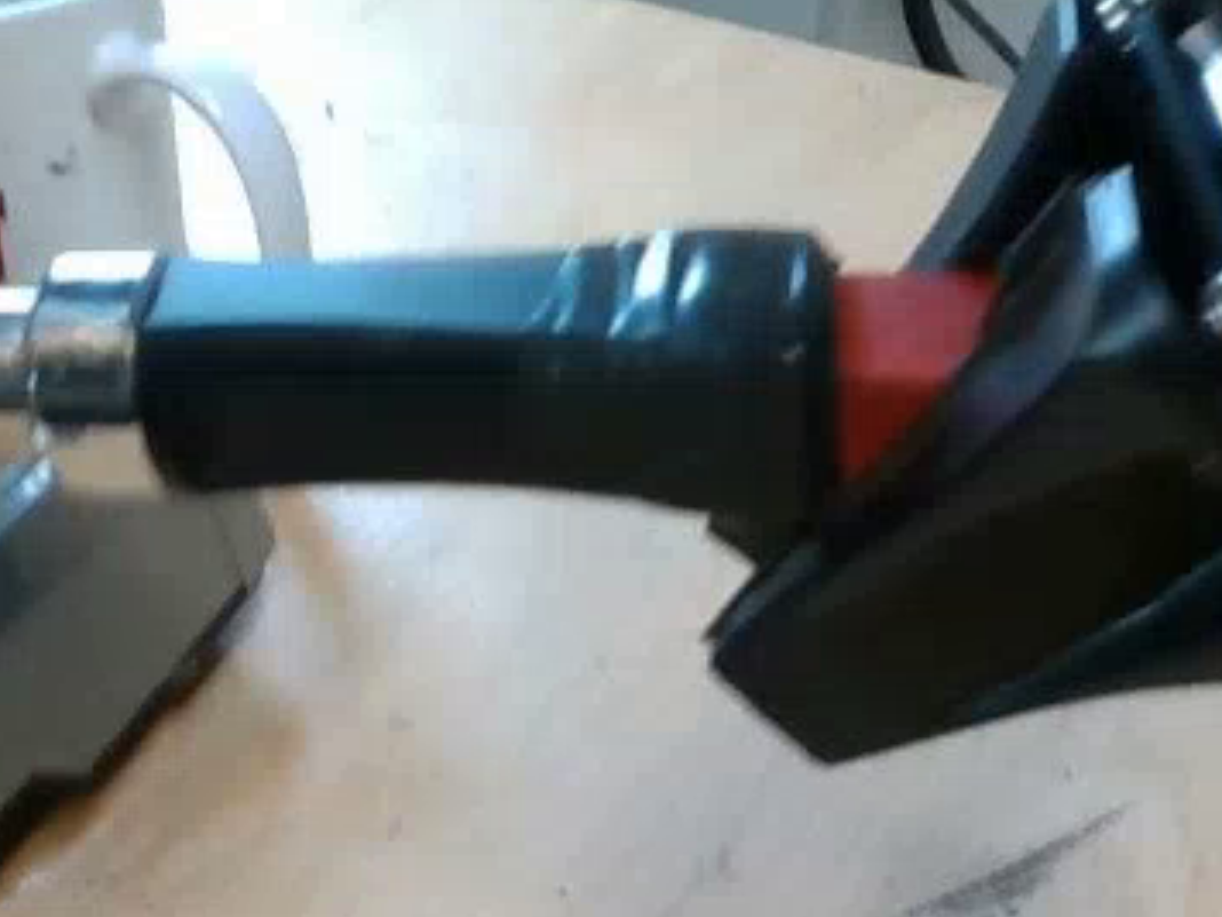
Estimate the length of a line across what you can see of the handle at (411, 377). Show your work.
True span ≈ 7.4 cm
Opposite edges: (135, 377), (832, 377)
Span in pixels = 832 − 135 = 697 px
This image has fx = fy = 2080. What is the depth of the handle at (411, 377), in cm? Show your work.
Depth = focal length × true span / span in pixels = 2080 × 7.4 / 697 = 22.1 cm
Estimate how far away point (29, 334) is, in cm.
22.2
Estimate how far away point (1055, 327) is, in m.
0.185
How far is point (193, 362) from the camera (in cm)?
21.7
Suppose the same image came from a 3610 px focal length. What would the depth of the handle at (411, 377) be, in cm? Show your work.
Depth = focal length × true span / span in pixels = 3610 × 7.4 / 697 = 38.3 cm
